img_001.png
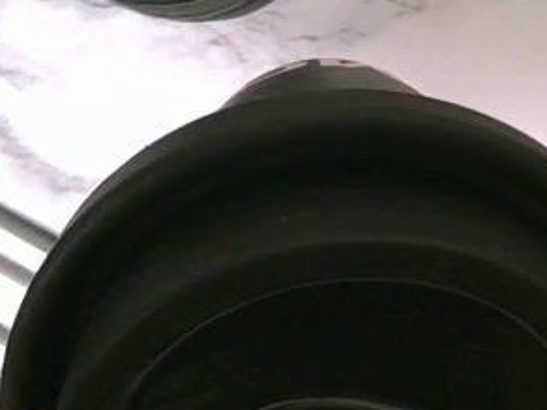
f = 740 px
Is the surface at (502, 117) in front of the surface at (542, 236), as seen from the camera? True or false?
false
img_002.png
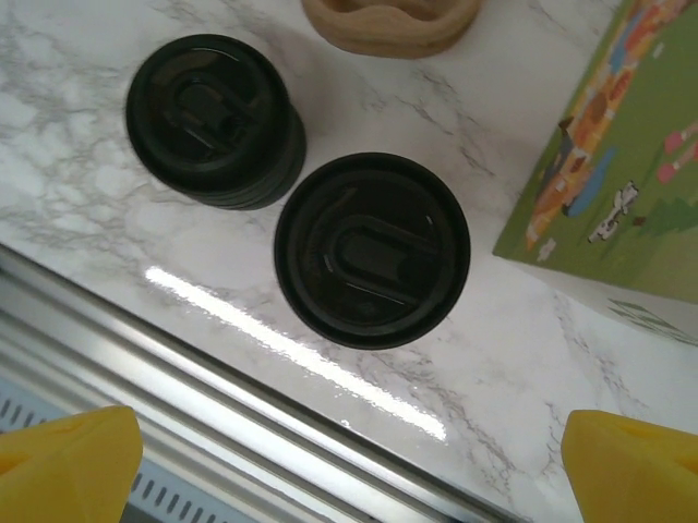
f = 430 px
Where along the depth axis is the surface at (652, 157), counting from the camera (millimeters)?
It's roughly 164 millimeters from the lens.
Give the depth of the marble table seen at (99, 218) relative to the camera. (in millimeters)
About 317 millimeters from the camera.
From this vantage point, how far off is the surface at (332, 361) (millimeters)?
About 312 millimeters.
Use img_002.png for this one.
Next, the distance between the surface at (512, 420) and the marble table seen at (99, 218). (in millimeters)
The distance is about 335 millimeters.
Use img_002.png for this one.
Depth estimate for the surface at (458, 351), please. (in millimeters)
Roughly 304 millimeters.
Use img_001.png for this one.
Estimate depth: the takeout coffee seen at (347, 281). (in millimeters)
It's roughly 76 millimeters from the lens.
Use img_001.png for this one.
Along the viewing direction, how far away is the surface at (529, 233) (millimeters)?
Roughly 83 millimeters from the viewpoint.
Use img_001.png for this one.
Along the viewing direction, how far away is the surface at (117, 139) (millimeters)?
About 303 millimeters.
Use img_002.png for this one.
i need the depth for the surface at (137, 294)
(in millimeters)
It's roughly 320 millimeters from the lens.
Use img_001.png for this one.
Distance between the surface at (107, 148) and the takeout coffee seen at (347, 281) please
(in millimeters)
I get 242 millimeters.
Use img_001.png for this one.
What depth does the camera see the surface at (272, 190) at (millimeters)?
Roughly 82 millimeters from the viewpoint.
